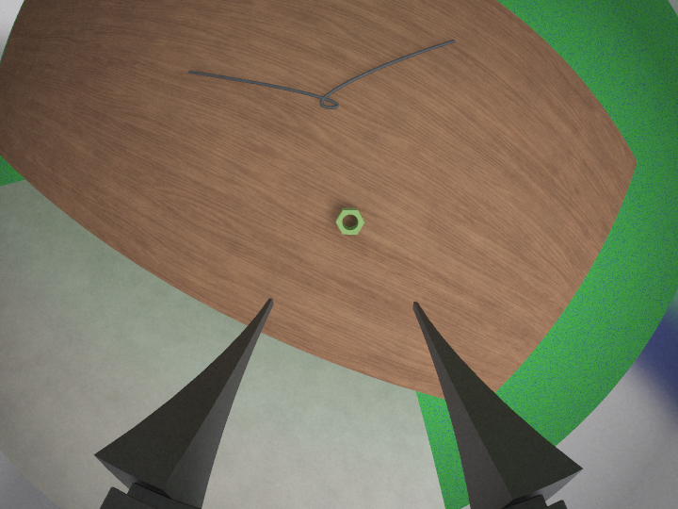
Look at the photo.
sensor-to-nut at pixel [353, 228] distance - 425 millimetres
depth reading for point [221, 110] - 374 millimetres
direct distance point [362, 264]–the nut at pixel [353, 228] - 70 millimetres
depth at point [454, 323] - 504 millimetres
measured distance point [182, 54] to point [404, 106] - 396 millimetres
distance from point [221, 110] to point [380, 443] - 872 millimetres
